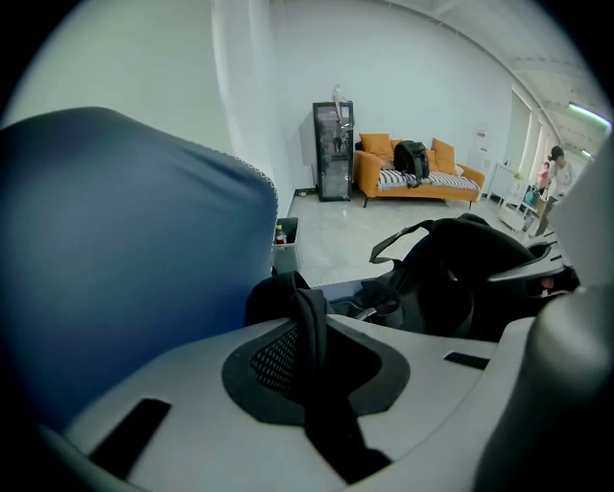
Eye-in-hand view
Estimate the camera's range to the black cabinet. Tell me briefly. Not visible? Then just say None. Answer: I'd say 4.2 feet.
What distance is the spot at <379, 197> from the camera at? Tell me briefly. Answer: About 5.3 feet from the camera.
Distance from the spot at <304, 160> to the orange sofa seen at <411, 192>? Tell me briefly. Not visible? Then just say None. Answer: Somewhere around 4.1 feet.
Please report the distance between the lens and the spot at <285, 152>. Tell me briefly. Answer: I'd say 4.4 feet.
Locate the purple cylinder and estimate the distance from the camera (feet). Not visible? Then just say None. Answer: None
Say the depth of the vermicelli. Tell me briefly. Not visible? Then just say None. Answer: None
